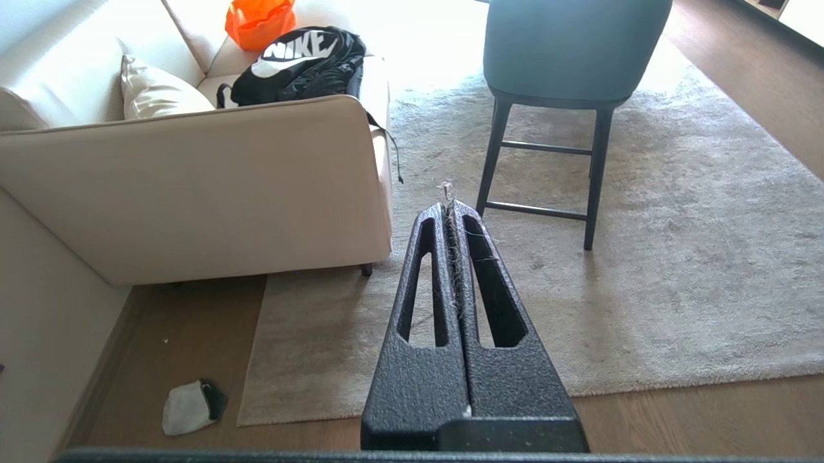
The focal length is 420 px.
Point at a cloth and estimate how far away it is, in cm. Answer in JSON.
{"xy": [184, 409], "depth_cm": 107.6}
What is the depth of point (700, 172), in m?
1.537
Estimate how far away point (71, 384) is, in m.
1.067
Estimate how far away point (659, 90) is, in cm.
190.3
